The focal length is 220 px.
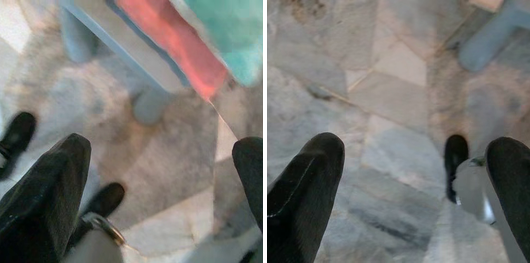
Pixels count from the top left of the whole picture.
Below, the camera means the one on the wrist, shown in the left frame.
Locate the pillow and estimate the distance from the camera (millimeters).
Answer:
[242, 32], 217 millimeters

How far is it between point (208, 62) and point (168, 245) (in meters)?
0.563

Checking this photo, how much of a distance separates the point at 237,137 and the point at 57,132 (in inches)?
21.63

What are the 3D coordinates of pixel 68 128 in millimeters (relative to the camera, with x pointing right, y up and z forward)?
(-175, 10, 639)

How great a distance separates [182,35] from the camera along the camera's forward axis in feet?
0.940

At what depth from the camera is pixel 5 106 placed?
2.052 ft

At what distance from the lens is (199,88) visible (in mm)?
311

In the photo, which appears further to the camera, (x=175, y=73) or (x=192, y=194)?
(x=192, y=194)

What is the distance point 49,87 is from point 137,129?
0.277 m

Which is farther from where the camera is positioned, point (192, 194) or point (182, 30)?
point (192, 194)

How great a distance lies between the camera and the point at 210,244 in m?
0.669

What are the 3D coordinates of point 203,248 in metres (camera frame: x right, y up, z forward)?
(0.217, -0.355, 0.666)

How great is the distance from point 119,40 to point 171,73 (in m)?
0.100

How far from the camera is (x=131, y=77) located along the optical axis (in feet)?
2.179

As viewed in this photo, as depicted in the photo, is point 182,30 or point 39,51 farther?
point 39,51

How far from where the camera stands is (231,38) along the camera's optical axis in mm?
223

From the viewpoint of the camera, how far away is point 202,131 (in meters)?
0.684

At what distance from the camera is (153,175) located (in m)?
0.658
